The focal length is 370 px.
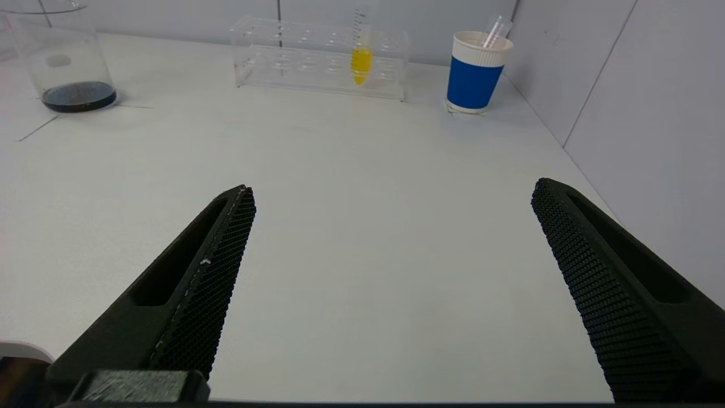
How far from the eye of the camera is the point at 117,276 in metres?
0.252

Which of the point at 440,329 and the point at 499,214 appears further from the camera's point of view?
the point at 499,214

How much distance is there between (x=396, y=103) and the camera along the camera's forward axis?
20.33 inches

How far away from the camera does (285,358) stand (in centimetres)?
21.8

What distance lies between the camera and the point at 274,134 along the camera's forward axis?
0.419m

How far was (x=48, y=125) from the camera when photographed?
39.3cm

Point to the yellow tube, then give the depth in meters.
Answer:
(361, 59), 0.499 meters

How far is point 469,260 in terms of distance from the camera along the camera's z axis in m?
0.294

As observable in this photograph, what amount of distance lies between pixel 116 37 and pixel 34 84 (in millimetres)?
291

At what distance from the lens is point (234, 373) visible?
0.208 meters

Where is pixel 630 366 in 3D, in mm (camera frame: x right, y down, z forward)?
(57, 34, 78)

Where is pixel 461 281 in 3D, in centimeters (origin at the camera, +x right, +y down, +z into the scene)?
(7.2, 5.5, 27.7)

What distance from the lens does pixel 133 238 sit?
28.0 cm

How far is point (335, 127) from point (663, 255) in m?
0.345

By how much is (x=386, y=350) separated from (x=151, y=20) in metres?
0.693

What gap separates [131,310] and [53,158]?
37.6 cm

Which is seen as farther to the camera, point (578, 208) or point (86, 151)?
point (86, 151)

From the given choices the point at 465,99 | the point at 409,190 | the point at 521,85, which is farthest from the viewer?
the point at 521,85
